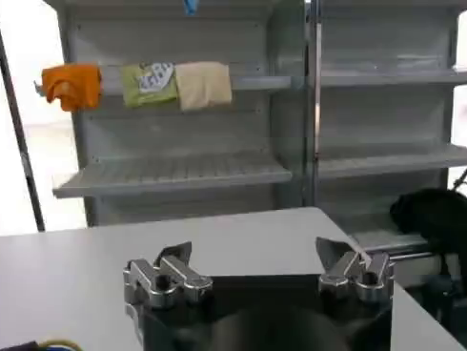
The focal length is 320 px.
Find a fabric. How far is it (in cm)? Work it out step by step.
Pixel: (70, 80)
Endpoints: (42, 87), (100, 87)
Apparent span = 100 − 42 = 58 px
Actual span ≈ 19.3 cm
Distance = focal length × actual span / apparent span = 320 × 19.3 / 58 = 106.5 cm
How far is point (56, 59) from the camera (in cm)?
155.3
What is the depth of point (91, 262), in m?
0.527
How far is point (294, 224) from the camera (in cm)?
65.0
